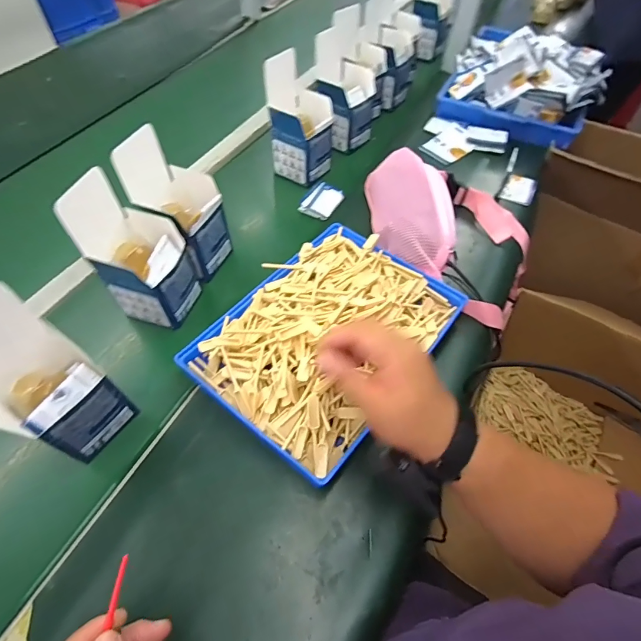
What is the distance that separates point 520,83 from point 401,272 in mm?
545

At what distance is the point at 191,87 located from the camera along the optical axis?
3.793ft

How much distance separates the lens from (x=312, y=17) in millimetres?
1286

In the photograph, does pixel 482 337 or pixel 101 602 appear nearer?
pixel 101 602

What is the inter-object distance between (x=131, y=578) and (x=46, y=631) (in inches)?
2.93

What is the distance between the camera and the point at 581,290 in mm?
1043

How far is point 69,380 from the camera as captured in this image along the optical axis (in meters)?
0.389

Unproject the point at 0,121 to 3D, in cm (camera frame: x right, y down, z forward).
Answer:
(-74.4, -46.0, 93.9)

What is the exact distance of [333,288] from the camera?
1.692ft

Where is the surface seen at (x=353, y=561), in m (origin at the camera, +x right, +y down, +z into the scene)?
(0.033, 0.246, 0.382)

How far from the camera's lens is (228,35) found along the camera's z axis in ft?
3.783

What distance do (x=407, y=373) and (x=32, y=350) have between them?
36.7cm

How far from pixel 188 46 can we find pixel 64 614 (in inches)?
52.05

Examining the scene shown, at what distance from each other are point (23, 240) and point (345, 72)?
2.564 ft

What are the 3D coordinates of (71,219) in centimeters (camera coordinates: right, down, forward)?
(-27.6, -11.1, 44.1)

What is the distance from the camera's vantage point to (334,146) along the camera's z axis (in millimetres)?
812

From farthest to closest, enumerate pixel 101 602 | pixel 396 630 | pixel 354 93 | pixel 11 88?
pixel 11 88 > pixel 354 93 > pixel 396 630 > pixel 101 602

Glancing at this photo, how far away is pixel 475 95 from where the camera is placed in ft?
2.745

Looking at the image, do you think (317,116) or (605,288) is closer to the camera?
(317,116)

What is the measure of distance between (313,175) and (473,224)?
0.991ft

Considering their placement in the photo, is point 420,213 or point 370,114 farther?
point 370,114

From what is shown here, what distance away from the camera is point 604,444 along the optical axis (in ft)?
2.961

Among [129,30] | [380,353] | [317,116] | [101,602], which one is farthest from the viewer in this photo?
[129,30]
